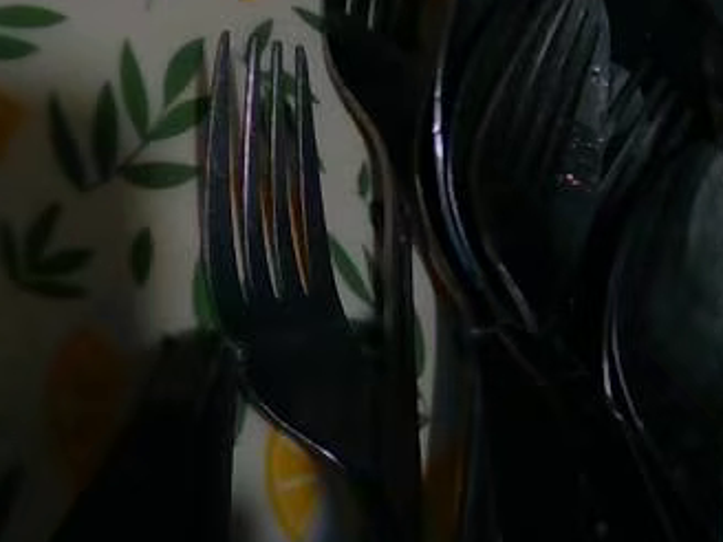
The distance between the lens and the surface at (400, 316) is 136 millimeters.
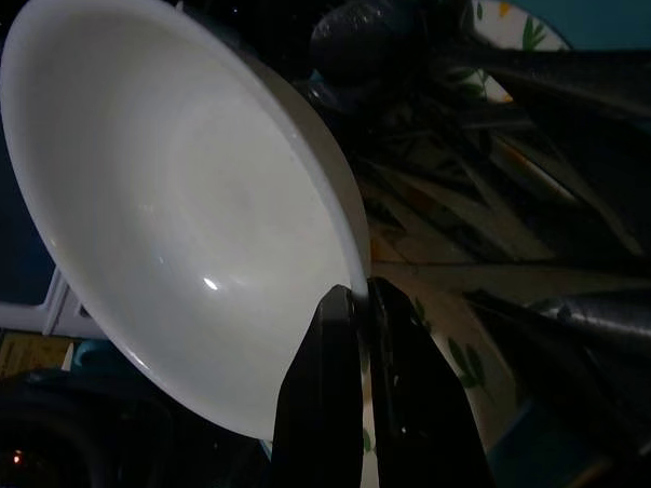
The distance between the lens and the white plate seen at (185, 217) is 167 millimeters.
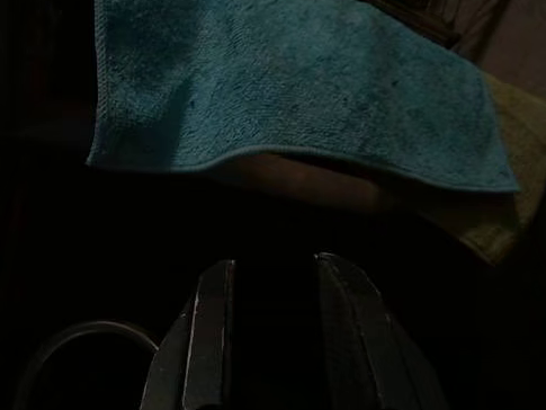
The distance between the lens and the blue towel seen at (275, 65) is 288 millimeters.
